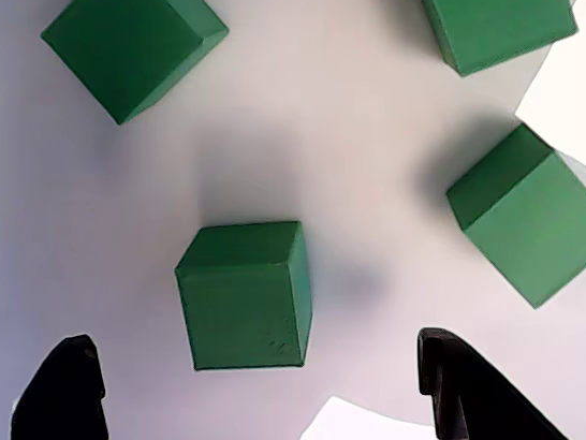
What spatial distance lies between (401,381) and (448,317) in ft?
0.063

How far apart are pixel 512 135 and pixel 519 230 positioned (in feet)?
0.078

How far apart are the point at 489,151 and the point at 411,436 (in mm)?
72

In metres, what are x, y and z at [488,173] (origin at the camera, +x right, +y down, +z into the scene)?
(0.038, -0.009, 0.109)

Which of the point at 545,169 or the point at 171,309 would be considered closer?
the point at 545,169

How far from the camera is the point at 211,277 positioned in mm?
107

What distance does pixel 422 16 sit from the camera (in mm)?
107

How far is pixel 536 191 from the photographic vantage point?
97mm

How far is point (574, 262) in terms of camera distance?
9.9cm

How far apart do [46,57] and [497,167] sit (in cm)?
10.1

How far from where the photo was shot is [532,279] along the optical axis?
0.101 metres

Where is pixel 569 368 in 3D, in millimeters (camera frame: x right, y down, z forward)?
(68, 37, 129)

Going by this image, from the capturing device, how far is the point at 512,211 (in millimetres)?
99

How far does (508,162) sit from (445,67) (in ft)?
0.074

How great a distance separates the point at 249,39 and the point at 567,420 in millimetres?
122

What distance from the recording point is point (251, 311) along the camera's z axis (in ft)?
0.354

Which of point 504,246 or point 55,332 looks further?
point 55,332

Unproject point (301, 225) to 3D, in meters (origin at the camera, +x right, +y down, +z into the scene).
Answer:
(0.002, 0.001, 0.122)

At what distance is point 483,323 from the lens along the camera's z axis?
0.126 metres

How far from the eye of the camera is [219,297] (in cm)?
10.8
